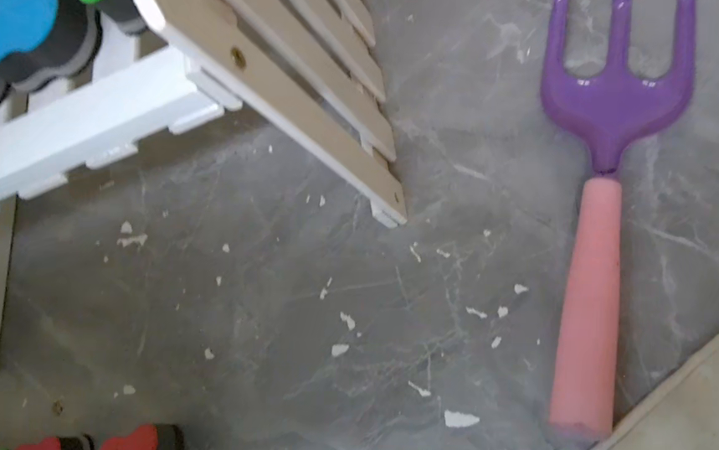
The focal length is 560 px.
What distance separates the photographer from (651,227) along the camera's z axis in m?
0.239

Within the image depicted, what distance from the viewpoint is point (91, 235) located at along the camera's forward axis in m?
0.395

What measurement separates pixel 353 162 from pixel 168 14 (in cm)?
10.7

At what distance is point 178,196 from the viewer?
0.372 meters

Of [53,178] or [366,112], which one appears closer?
[53,178]

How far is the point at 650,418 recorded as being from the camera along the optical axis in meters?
0.214

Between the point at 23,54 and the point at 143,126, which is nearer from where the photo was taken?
the point at 143,126

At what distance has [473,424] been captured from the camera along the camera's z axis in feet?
0.830

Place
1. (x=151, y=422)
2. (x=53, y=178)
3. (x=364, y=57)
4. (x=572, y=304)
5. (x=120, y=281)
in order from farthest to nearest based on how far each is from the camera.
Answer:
(x=120, y=281) → (x=151, y=422) → (x=364, y=57) → (x=572, y=304) → (x=53, y=178)

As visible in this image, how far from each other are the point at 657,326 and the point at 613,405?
0.040m

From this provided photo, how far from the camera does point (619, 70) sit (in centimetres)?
26.0

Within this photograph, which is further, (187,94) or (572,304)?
(572,304)

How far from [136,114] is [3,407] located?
0.912 feet

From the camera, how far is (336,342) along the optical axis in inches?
11.63

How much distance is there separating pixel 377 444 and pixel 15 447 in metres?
0.231

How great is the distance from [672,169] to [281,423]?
22.2 centimetres

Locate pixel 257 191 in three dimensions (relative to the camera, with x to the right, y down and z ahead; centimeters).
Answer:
(-5.7, -1.9, 34.6)

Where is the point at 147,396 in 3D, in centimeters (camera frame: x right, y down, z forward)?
(-11.3, 8.8, 33.9)

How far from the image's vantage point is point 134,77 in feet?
0.629

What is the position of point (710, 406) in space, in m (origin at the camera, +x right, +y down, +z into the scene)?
(0.138, 0.067, 0.206)

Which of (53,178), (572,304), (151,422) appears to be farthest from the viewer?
(151,422)

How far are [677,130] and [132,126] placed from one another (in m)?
0.227

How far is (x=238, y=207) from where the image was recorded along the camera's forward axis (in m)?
0.349
